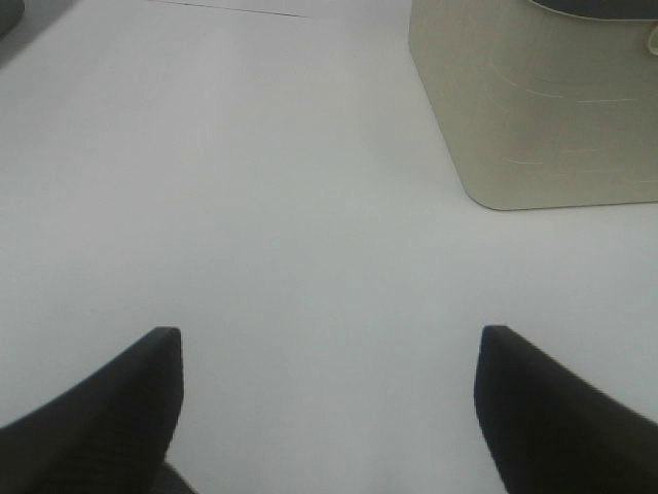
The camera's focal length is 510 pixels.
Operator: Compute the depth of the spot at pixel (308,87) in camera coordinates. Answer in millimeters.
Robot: 575 millimeters
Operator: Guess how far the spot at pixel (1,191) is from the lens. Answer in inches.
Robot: 17.8 inches
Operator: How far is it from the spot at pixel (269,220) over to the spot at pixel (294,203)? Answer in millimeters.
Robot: 30 millimeters
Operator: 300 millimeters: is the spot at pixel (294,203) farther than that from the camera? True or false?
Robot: True
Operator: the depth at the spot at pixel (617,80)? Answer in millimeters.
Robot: 361 millimeters
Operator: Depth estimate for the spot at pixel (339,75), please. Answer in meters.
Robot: 0.592 meters
